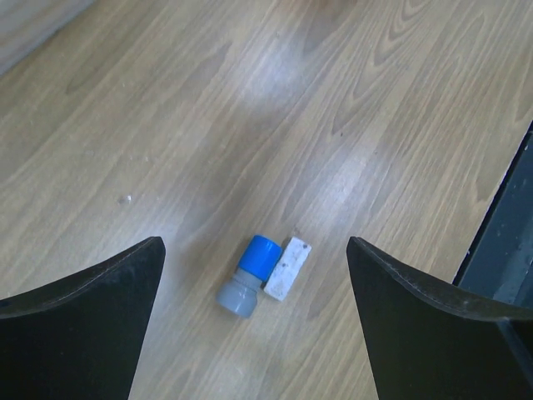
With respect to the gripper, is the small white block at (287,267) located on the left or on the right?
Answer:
From what I can see, right.
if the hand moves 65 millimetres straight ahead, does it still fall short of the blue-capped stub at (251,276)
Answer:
no
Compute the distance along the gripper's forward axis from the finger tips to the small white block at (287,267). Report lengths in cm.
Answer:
Approx. 5.8 centimetres.
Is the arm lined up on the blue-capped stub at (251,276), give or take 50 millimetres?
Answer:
no
